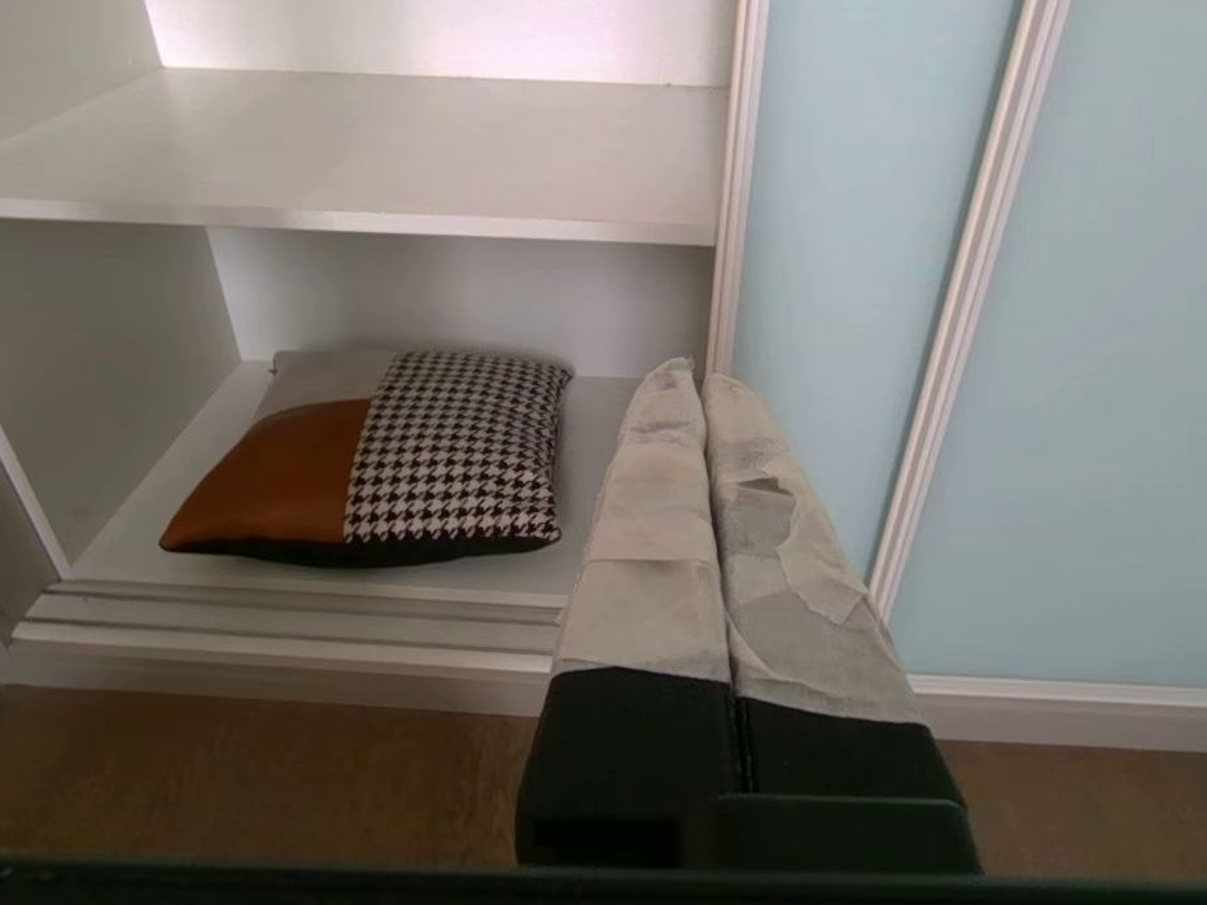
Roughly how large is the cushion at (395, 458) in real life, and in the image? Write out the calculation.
Actual span ≈ 39.1 cm
Edges: (229, 453), (554, 464)
Apparent span = √((554 − 229)² + (464 − 453)²) = 325 px
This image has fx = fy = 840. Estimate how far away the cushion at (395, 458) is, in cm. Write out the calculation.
Distance from the camera = focal length × actual span ÷ apparent span = 840 × 39.1 ÷ 325 = 101.1 cm
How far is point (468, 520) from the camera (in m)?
0.93
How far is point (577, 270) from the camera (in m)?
1.26
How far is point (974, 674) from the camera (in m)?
0.89
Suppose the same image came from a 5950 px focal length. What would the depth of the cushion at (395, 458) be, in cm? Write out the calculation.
Distance from the camera = focal length × actual span ÷ apparent span = 5950 × 39.1 ÷ 325 = 715.8 cm
